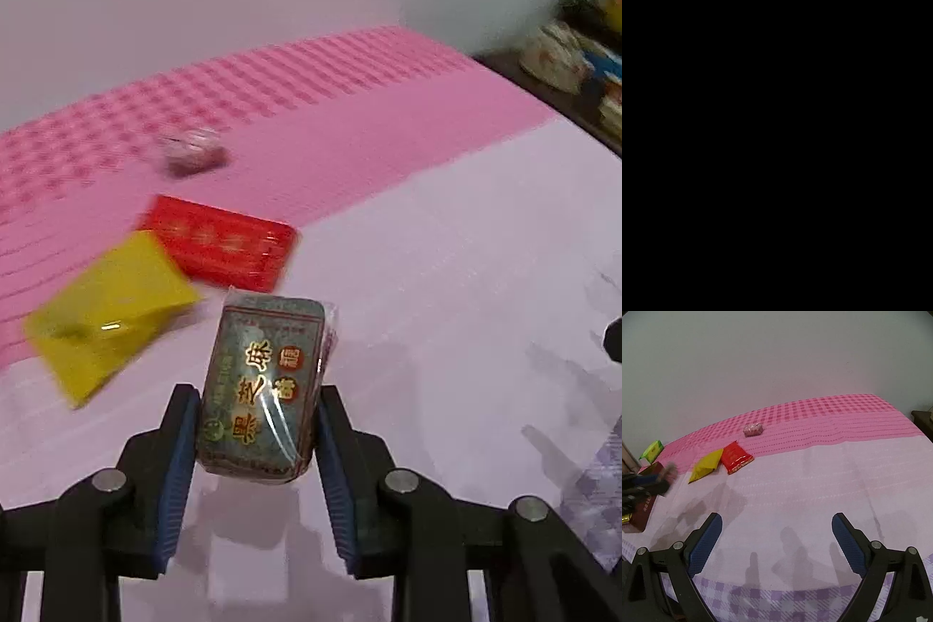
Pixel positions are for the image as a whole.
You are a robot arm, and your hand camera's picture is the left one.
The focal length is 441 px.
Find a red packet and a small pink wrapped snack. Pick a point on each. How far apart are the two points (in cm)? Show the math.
Red packet: at (221, 242), depth: about 27.1 cm
Small pink wrapped snack: at (193, 150), depth: about 32.2 cm
Difference across the image: about 7.9 cm
Depth difference = 32.2 - 27.1 = 5.1 cm
Distance = sqrt(difference across the image^2 + depth difference^2) = sqrt(7.9^2 + 5.1^2) = 9.4 cm
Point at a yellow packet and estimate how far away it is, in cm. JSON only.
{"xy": [110, 318], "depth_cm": 22.7}
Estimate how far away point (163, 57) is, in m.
0.446
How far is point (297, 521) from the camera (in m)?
0.178
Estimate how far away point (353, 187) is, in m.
0.320
